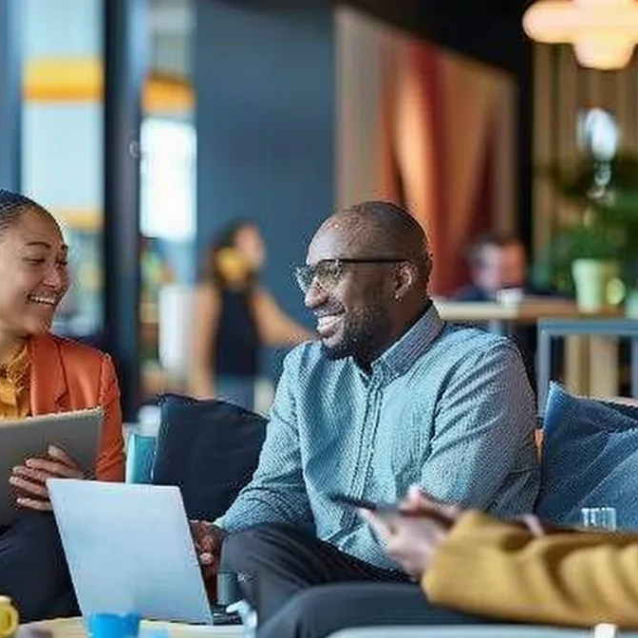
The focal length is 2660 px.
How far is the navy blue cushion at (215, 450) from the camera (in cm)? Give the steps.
Edge pixels: (208, 399), (208, 521)
Real span ≈ 21.8 cm
Span in the image = 521 - 399 = 122 px
Distance = focal length · real span / span in the image = 2660 · 21.8 / 122 = 475.3 cm
